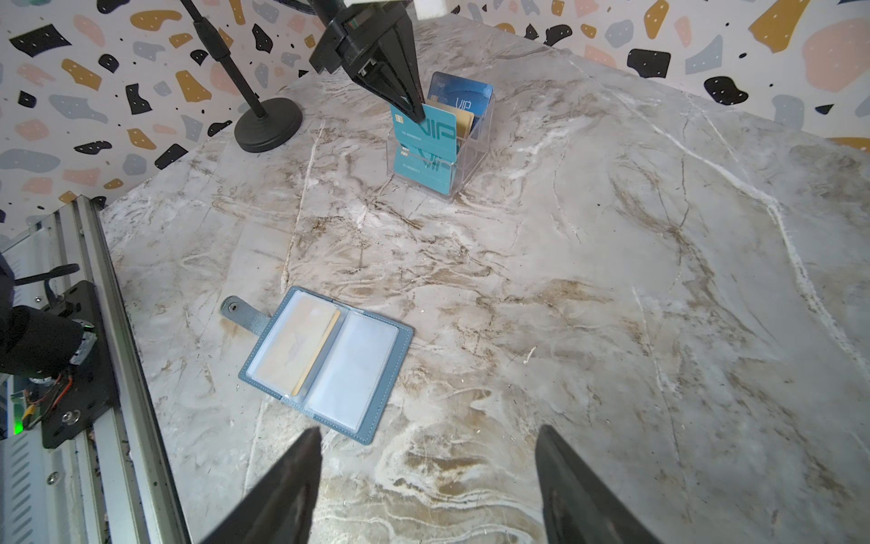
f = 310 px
How far must the fingertips go to be at the card holder at (x=324, y=363) (cm)? Roughly is fine. Use a full sentence.
=> The straight-line distance between the gripper tips and the card holder at (x=324, y=363) is 23 cm.
Estimate how much forward motion is left before the fingertips draw level with the teal card at (x=437, y=132). [cm] Roughly is fine. Use a full sentence.
=> In the pointing direction, the distance still to close between the jaws and the teal card at (x=437, y=132) is 30 cm.
Given the wrist camera frame, should the end effector be moved up or down to point directly at the teal card at (x=437, y=132)? Use a full sentence.
=> Per the wrist feed, pointing the jaws at the teal card at (x=437, y=132) needs a move up.
is the teal card at (x=437, y=132) on the gripper's right side
=> yes
